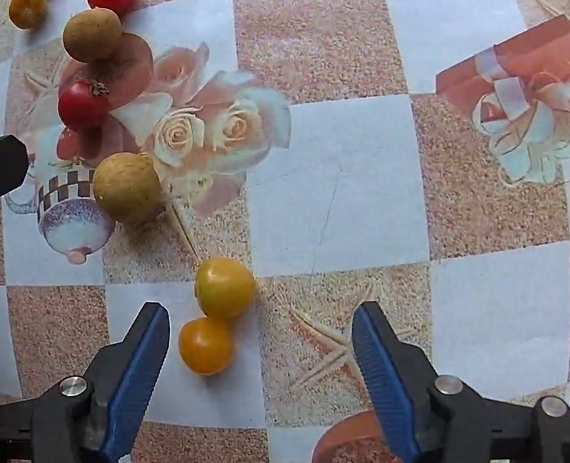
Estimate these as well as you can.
What's the z-distance of the tablecloth seen at column 394, row 50 from the camera, in cm? Just the number.

13.7

Distance of the surface at column 133, row 116 from camera < 27 centimetres?

Yes

What's the z-distance of the surface at column 509, row 307 from the camera, in cm? Just the number.

13.0

What's the range from the camera to the surface at column 425, row 89, in cm? Just the number.

13.5

Tell me which of the surface at column 127, row 375 and the surface at column 527, row 348 is more distant from the lens.

surface at column 527, row 348

